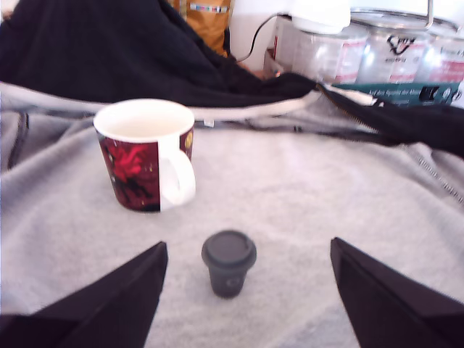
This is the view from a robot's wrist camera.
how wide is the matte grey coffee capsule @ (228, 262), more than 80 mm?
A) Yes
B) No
B)

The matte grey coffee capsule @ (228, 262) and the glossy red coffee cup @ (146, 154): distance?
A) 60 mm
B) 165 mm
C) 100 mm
C)

